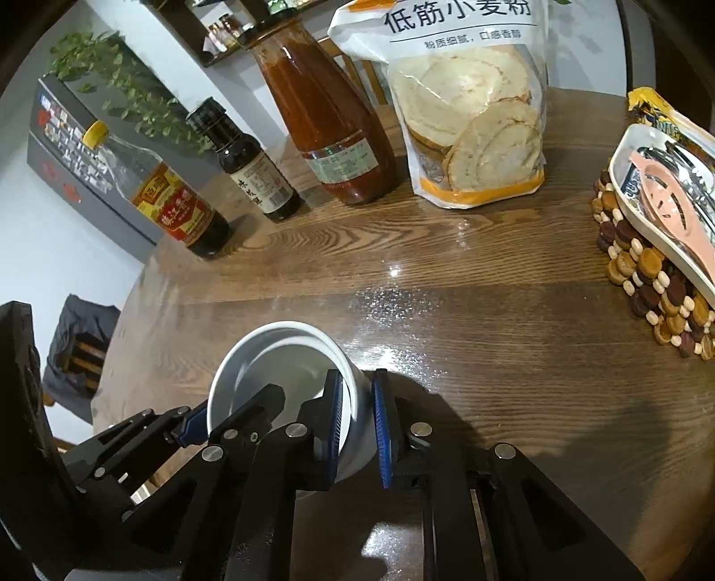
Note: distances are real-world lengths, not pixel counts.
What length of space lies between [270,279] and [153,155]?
0.210 m

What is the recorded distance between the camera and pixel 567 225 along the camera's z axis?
0.149m

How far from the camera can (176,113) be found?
839 mm

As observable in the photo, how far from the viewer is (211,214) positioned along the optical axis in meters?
0.299

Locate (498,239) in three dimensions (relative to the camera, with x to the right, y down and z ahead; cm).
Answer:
(10.1, -4.6, 17.0)

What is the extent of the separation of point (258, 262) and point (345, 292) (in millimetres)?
121

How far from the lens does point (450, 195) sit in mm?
181

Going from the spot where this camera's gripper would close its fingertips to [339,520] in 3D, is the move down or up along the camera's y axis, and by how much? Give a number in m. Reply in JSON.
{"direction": "down", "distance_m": 0.092}

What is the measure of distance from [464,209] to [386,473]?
0.629 feet

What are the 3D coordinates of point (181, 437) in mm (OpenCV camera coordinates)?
(-87, 66, 107)

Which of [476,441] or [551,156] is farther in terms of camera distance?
[551,156]

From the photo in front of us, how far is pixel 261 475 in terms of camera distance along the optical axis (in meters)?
0.058

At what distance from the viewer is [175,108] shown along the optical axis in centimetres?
82.4

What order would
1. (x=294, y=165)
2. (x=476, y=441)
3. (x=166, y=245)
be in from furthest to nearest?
(x=166, y=245), (x=294, y=165), (x=476, y=441)

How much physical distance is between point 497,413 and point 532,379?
2.7 cm

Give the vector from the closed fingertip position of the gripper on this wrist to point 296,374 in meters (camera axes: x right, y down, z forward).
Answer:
(-0.034, 0.003, 0.023)

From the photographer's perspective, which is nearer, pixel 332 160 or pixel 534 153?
pixel 534 153

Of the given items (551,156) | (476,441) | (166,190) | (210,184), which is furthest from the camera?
(210,184)

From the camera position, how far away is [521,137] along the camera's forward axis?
12.6 centimetres

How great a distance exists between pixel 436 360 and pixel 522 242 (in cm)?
10.1

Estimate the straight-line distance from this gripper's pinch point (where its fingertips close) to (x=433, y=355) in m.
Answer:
0.053

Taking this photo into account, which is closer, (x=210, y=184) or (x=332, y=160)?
(x=332, y=160)

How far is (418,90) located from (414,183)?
9.0cm

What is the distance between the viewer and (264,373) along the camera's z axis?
144mm

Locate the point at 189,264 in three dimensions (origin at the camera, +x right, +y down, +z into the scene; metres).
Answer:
(-0.249, -0.062, 0.357)

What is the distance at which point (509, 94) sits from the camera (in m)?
0.105

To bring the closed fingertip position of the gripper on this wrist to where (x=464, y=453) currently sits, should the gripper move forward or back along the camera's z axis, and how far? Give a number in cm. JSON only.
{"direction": "back", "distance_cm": 6.0}
